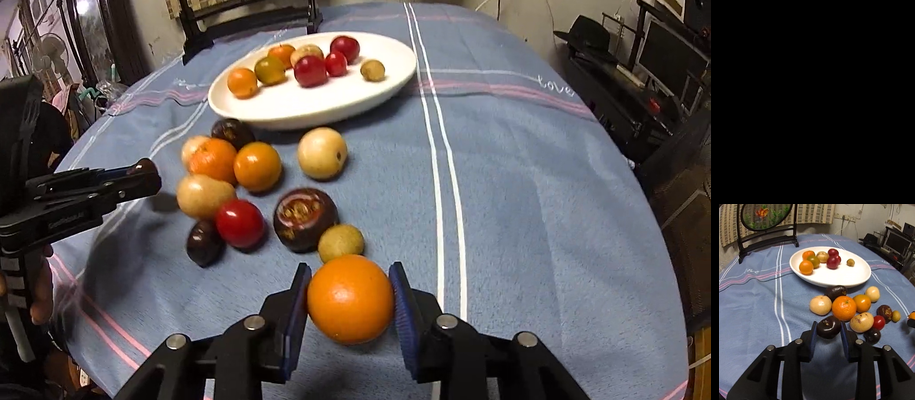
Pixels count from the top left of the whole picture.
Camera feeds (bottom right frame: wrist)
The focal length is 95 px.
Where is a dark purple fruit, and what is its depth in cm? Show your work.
Pixel: (828, 328)
Endpoints: (821, 320), (836, 335)
Span in pixels = √((836 - 821)² + (335 - 320)²) = 21 px
Physical span ≈ 2.5 cm
Depth = focal length · physical span / span in pixels = 95 · 2.5 / 21 = 11.3 cm
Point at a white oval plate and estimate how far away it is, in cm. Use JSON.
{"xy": [841, 278], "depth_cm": 26.1}
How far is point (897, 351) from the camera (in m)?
0.13
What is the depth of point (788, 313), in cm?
16.5
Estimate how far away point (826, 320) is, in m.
0.11
